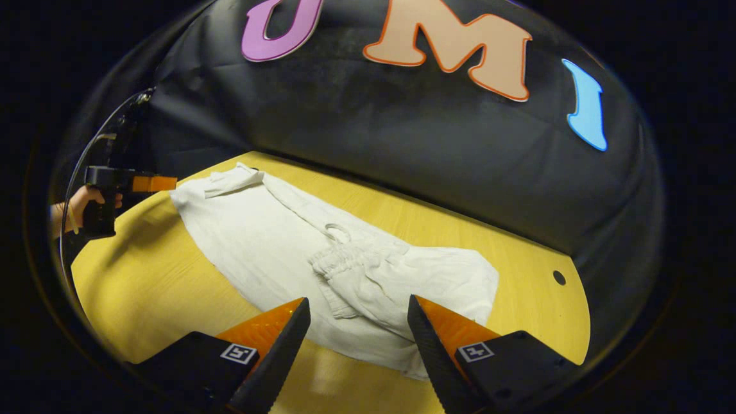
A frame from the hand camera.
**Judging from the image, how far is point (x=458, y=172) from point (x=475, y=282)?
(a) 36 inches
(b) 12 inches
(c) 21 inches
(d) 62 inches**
b

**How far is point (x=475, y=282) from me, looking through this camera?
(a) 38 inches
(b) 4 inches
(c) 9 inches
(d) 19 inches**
c

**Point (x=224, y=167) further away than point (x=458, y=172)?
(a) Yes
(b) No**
a

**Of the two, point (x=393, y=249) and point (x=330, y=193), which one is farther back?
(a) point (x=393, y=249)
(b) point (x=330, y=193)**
b

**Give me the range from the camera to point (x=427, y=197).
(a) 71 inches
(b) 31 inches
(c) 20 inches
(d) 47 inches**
c

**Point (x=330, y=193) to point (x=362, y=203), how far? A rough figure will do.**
3 inches.

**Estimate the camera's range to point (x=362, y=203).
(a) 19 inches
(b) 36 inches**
a

